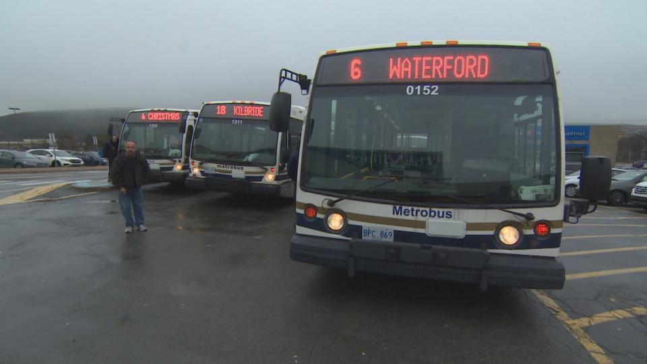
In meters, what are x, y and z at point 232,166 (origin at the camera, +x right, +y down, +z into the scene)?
(-2.36, -0.41, 9.55)

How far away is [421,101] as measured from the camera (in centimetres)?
371

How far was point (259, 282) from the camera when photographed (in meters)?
4.61

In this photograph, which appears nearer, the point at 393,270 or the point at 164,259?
the point at 393,270

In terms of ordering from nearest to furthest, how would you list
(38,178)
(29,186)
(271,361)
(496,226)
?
(271,361)
(496,226)
(29,186)
(38,178)

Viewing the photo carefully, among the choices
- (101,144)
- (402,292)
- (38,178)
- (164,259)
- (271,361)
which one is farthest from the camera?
(101,144)

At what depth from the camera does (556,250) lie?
3438 millimetres

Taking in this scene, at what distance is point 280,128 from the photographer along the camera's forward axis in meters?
4.40

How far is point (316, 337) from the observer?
3293mm

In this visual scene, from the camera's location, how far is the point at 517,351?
3168 mm

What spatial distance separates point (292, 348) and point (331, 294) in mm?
1181

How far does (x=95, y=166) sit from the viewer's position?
121ft

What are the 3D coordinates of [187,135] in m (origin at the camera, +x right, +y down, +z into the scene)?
(-4.41, -1.49, 11.86)

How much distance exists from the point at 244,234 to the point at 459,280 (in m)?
4.66

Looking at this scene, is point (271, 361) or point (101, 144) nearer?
point (271, 361)

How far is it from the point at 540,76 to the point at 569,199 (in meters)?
1.59

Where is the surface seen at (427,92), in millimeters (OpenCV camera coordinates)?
(1048, -899, 3695)

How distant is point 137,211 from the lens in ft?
23.4

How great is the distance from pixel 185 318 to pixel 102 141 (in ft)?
266

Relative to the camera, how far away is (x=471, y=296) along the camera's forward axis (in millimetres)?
4254

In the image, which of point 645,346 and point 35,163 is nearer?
point 645,346

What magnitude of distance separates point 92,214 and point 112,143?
486cm

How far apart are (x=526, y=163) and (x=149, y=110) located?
40.4 feet
